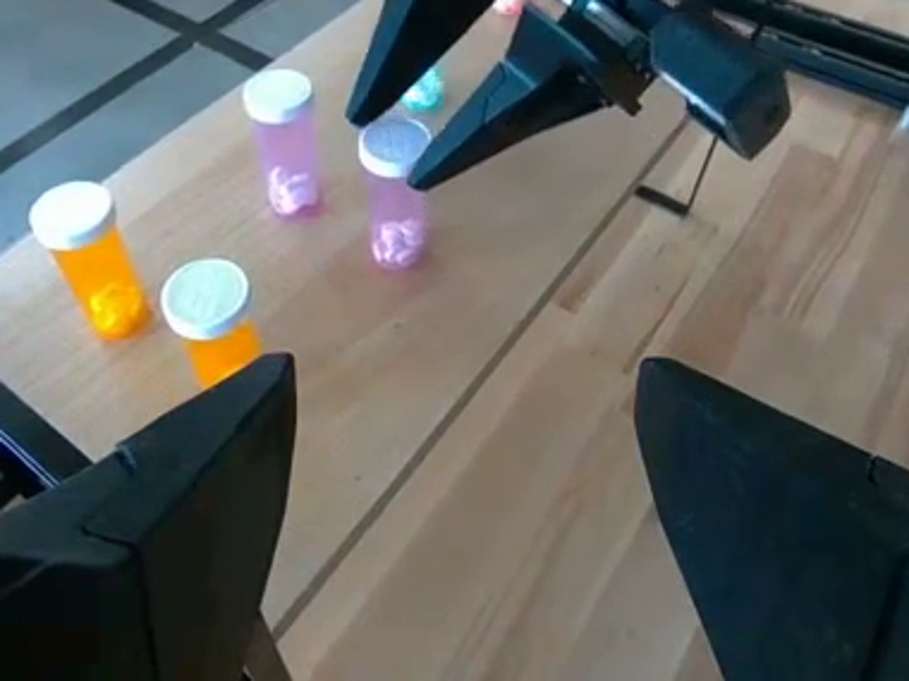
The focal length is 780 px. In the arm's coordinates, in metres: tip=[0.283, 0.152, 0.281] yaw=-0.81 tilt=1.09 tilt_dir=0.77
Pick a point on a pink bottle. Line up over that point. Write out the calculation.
Pink bottle: at (276, 94)
Where the gripper would land: below the picture
Error right in the picture ~ -0.063 m
Error up in the picture ~ 0.190 m
Picture right, in the arm's axes = (cos(yaw), sin(yaw)) = (cos(-0.81), sin(-0.81)) = (0.689, -0.724)
Picture up, in the arm's axes = (-sin(yaw), cos(yaw)) = (0.724, 0.689)
Move = error right * picture right + error up * picture up = -0.063 * (0.689, -0.724) + 0.190 * (0.724, 0.689) = (0.094, 0.177) m
Target = tip + move = (0.283, 0.152) + (0.094, 0.177) = (0.377, 0.329) m
Distance to move = sqrt(0.094**2 + 0.177**2) = 0.200 m
Lined up already (within 0.02 m)? 0.200 >= 0.02, so no
